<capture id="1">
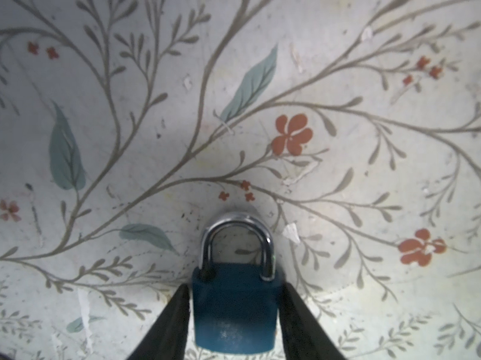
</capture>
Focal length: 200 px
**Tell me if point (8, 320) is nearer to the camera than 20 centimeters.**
yep

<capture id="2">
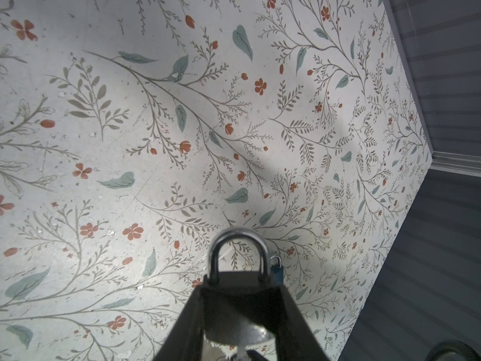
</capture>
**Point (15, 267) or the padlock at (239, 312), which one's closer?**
the padlock at (239, 312)

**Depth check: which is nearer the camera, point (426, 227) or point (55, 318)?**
point (55, 318)

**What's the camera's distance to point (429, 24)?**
35.6 centimeters

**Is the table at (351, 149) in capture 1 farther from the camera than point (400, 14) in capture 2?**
nope

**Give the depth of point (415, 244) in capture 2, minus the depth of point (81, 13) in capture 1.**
52.5 centimeters

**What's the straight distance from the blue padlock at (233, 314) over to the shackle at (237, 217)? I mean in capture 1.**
3.8 centimeters

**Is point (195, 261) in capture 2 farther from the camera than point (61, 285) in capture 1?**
yep

